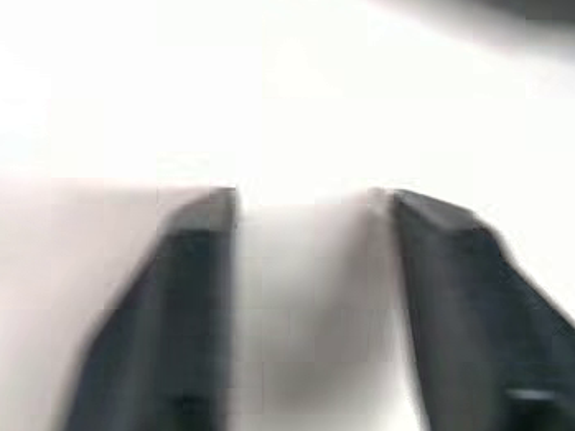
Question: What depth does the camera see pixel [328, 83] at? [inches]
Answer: 4.1 inches

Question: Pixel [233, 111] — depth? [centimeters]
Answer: 10.3 centimeters

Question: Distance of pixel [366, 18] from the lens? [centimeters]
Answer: 10.5 centimeters

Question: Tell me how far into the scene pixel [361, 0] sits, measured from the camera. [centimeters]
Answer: 10.5 centimeters

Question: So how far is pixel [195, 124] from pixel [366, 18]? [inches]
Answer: 1.3 inches

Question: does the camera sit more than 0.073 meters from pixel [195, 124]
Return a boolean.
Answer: true

